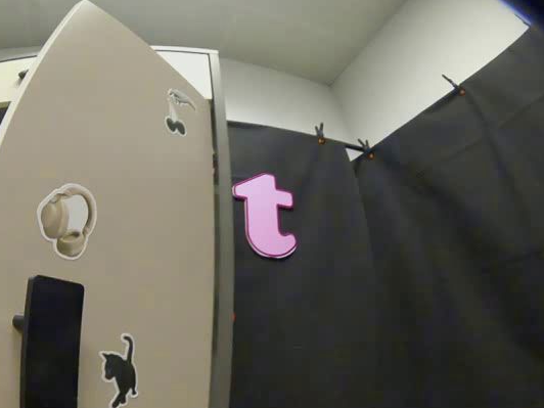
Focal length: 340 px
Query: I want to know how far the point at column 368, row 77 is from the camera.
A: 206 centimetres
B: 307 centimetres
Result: A
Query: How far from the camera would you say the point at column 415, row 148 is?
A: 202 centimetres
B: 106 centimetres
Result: B
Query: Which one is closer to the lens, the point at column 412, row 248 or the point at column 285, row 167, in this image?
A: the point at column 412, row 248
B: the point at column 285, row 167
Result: A
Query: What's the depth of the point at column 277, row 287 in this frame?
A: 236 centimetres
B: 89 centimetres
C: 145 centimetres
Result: B
